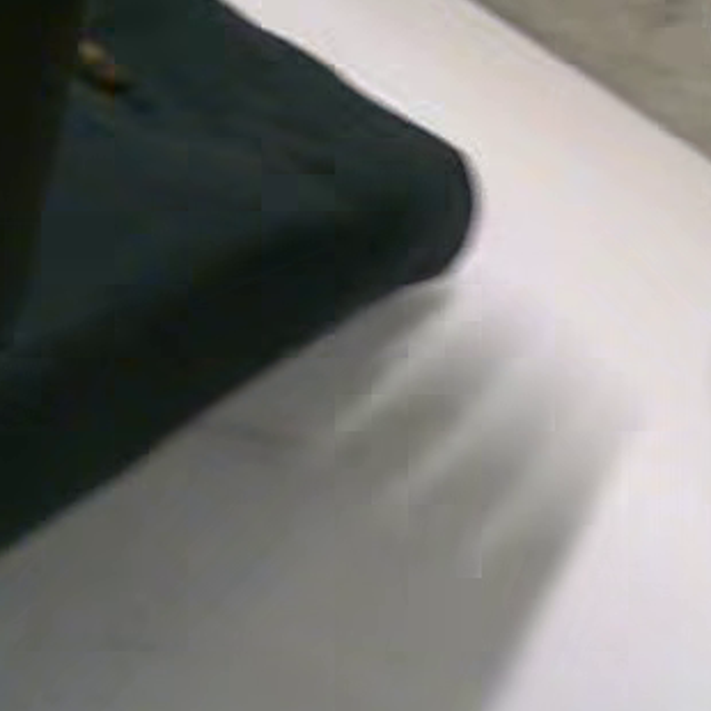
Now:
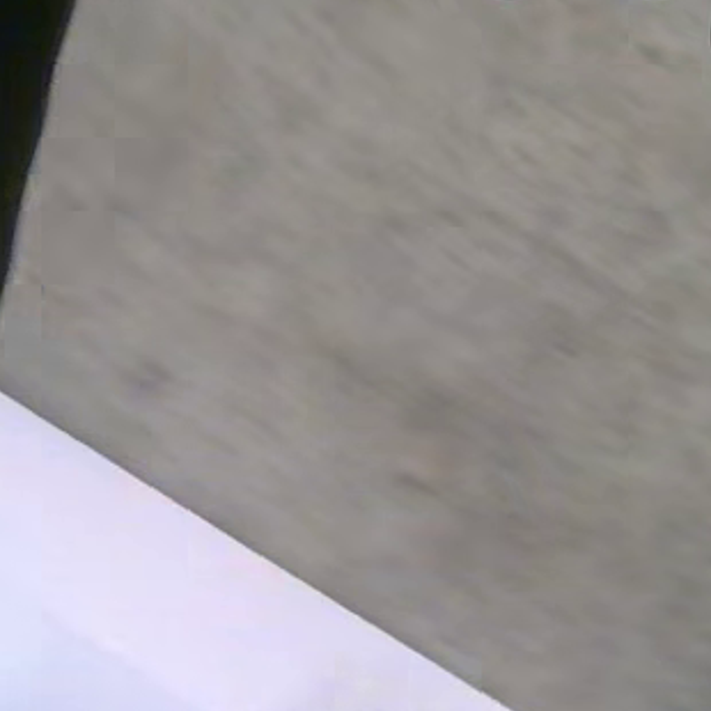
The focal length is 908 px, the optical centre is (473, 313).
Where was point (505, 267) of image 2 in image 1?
out of view
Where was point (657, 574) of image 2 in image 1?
out of view
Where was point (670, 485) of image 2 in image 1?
out of view
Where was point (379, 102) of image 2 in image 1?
out of view
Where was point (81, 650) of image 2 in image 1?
[680, 242]
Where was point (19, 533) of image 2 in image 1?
[585, 140]
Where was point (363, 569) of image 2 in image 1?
out of view
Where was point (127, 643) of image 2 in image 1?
out of view
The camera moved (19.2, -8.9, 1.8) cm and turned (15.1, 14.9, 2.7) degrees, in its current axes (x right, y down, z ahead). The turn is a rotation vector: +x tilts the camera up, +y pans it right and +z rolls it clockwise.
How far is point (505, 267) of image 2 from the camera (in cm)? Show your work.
Same point in image 1: out of view, so can't triangulate
Depth by eye ≈ 62.0 cm
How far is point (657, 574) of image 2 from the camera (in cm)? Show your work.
Same point in image 1: out of view, so can't triangulate
Depth by eye ≈ 63.6 cm
